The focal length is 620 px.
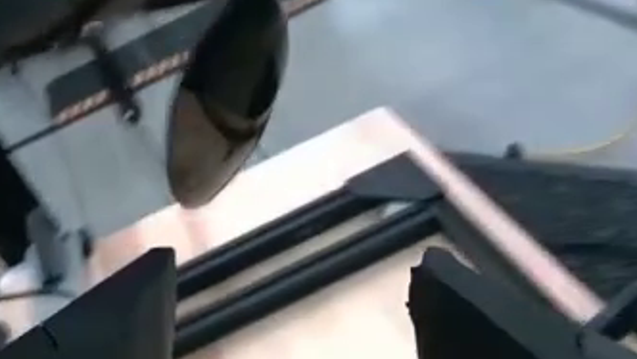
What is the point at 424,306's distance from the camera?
0.10m

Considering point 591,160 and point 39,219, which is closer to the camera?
point 39,219

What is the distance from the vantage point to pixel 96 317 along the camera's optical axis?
7.4 cm

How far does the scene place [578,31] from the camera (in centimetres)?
208.8

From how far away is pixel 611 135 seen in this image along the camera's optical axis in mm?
1712

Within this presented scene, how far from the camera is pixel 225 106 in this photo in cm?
13.6

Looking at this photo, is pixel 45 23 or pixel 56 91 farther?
pixel 56 91

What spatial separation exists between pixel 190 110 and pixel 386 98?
199.8 centimetres

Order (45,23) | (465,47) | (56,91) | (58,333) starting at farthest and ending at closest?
(56,91)
(465,47)
(45,23)
(58,333)

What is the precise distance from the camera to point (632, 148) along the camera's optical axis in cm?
165.8

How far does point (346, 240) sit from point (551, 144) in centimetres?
140.1

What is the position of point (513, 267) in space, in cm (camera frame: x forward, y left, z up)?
(42.5, -12.4, -5.7)

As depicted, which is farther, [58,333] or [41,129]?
[41,129]

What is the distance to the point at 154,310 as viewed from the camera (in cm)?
9.0

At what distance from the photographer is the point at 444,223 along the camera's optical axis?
1.554 feet

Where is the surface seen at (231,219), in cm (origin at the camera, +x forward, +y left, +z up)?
(55.0, 7.9, -3.6)

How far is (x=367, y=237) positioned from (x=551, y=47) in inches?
70.46

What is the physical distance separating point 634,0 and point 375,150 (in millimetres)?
1917

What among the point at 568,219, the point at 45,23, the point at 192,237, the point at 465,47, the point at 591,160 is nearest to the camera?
the point at 45,23

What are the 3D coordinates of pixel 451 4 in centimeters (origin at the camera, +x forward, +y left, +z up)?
(243.4, -49.4, 66.3)

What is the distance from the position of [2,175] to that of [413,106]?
1452mm

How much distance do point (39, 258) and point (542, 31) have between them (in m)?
1.97

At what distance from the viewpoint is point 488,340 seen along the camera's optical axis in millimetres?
84
